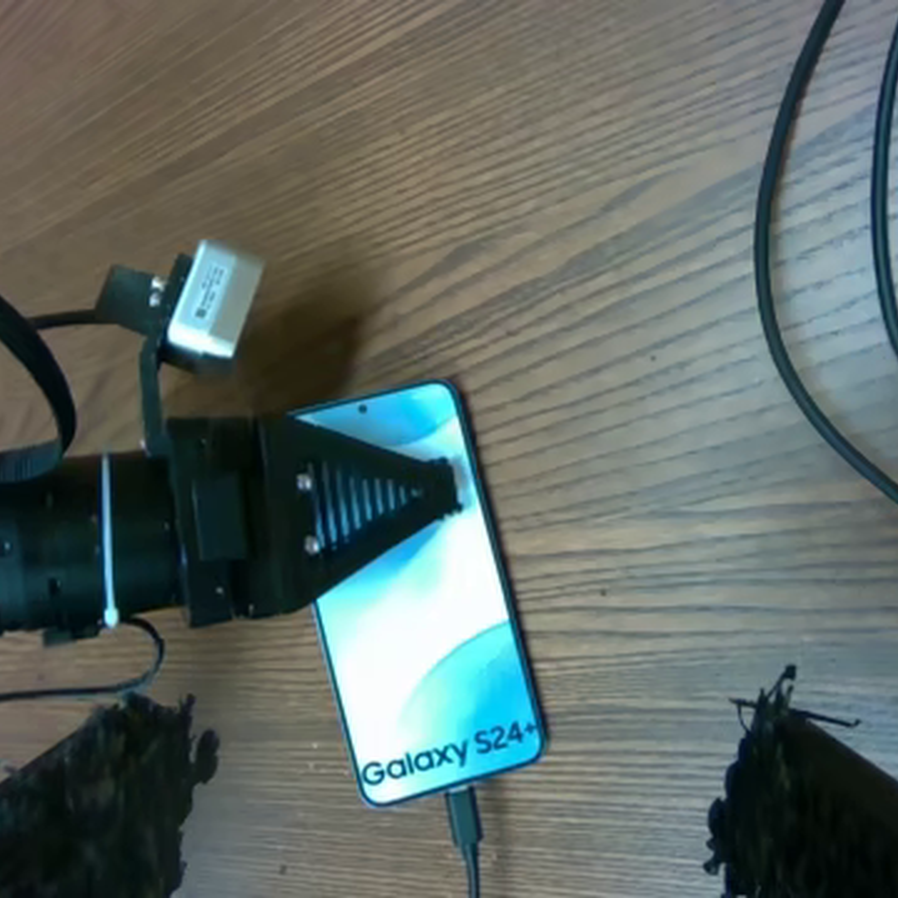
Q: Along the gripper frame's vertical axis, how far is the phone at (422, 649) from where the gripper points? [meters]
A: 0.139 meters down
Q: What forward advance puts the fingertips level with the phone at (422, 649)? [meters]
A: roughly 0.191 meters
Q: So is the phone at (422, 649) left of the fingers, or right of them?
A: left
